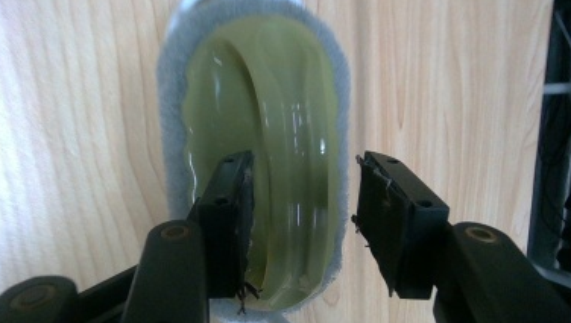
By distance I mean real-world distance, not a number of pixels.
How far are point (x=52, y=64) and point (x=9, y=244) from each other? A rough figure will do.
8 cm.
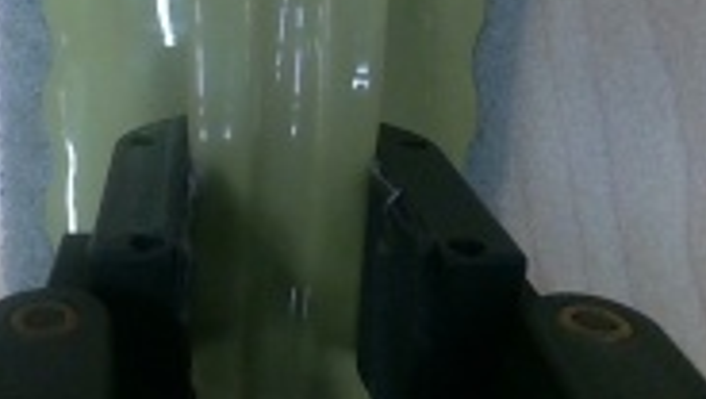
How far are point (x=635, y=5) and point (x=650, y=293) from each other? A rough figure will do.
6 cm.
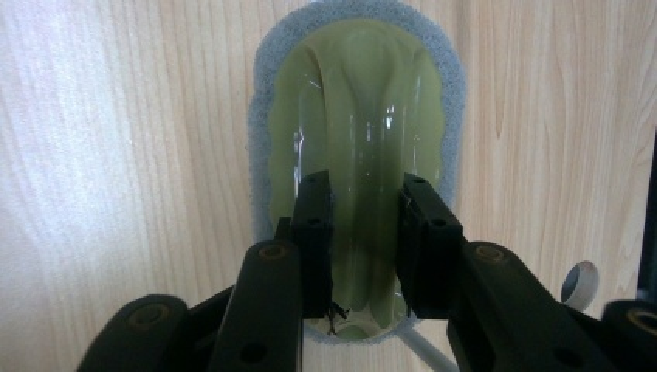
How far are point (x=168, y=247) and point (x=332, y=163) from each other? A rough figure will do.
12 cm.
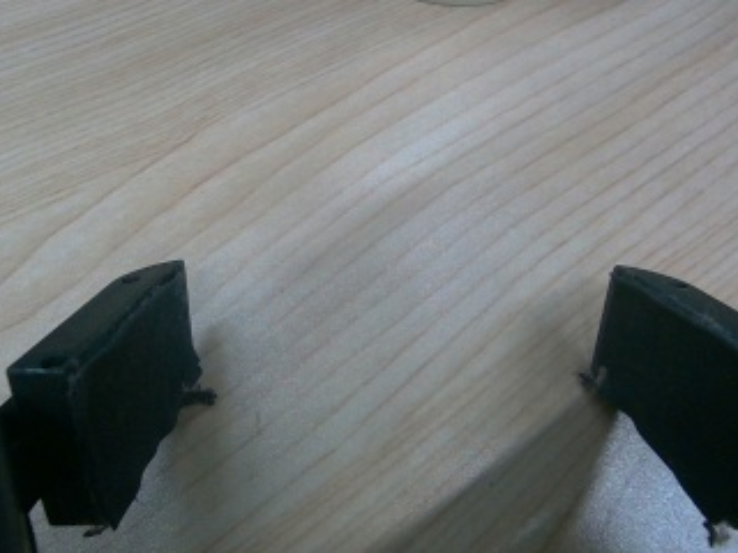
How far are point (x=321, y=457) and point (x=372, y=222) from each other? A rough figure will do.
5 cm.
